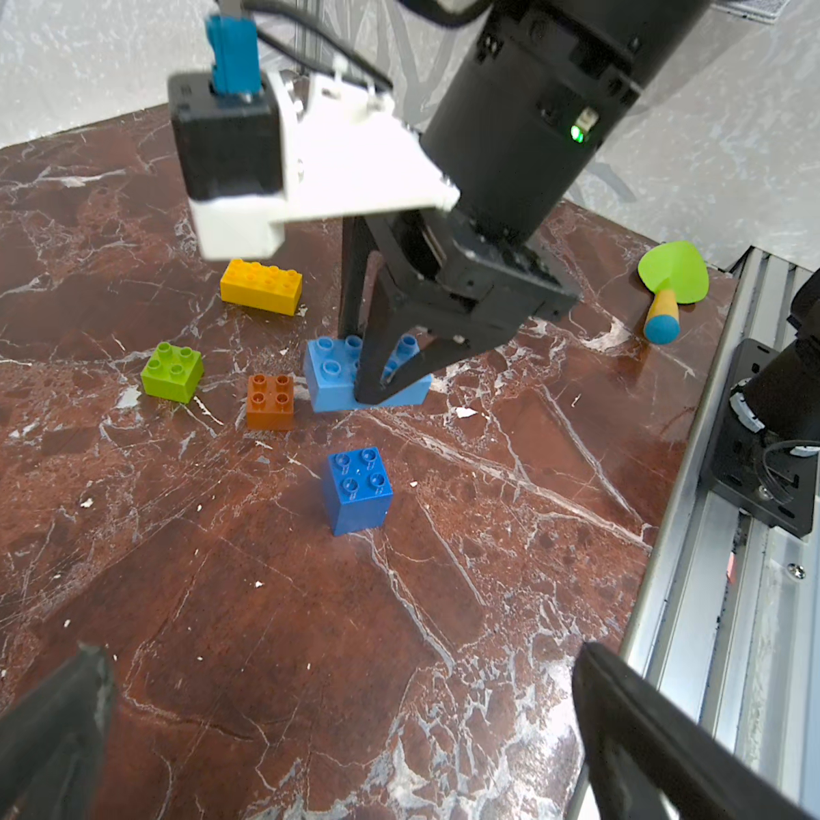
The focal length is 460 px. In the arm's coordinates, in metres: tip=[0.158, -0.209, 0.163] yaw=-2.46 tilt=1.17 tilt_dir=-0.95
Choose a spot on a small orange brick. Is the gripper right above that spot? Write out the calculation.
Small orange brick: pixel (268, 388)
Going straight down, the gripper lands at: (298, 753)
Offset right in the picture ≈ -0.032 m
Offset up in the picture ≈ 0.195 m
Picture right, in the arm's axes = (cos(yaw), sin(yaw)) = (cos(-2.46), sin(-2.46)) = (-0.777, -0.630)
Picture up, in the arm's axes = (-sin(yaw), cos(yaw)) = (0.630, -0.777)
Move = offset right * picture right + offset up * picture up = -0.032 * (-0.777, -0.630) + 0.195 * (0.630, -0.777) = (0.148, -0.131) m
Target = tip + move = (0.158, -0.209) + (0.148, -0.131) = (0.306, -0.340) m
Length of the move = sqrt(0.148^2 + (-0.131)^2) = 0.198 m
Lined up (within 0.02 m)? 0.198 >= 0.02, so no
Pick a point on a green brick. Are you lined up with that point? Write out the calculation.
Green brick: pixel (173, 371)
Going straight down, the gripper lands at: (298, 753)
Offset right in the picture ≈ -0.097 m
Offset up in the picture ≈ 0.199 m
Picture right, in the arm's axes = (cos(yaw), sin(yaw)) = (cos(-2.46), sin(-2.46)) = (-0.777, -0.630)
Picture up, in the arm's axes = (-sin(yaw), cos(yaw)) = (0.630, -0.777)
Move = offset right * picture right + offset up * picture up = -0.097 * (-0.777, -0.630) + 0.199 * (0.630, -0.777) = (0.201, -0.094) m
Target = tip + move = (0.158, -0.209) + (0.201, -0.094) = (0.359, -0.303) m
Length of the move = sqrt(0.201^2 + (-0.094)^2) = 0.222 m
Lined up (within 0.02 m)? 0.222 >= 0.02, so no
